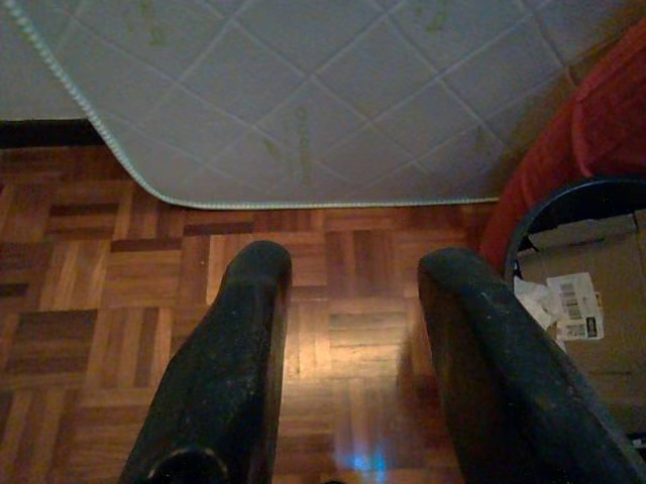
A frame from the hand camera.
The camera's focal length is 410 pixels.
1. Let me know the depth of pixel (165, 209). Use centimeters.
Approx. 73.4cm
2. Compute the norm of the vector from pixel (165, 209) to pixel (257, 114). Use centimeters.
Approx. 31.2cm
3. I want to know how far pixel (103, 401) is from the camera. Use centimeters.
Approx. 60.6cm
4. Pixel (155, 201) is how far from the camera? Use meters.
Approx. 0.741m
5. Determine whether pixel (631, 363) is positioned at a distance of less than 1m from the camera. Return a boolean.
True
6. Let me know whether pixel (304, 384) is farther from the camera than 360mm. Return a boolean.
True
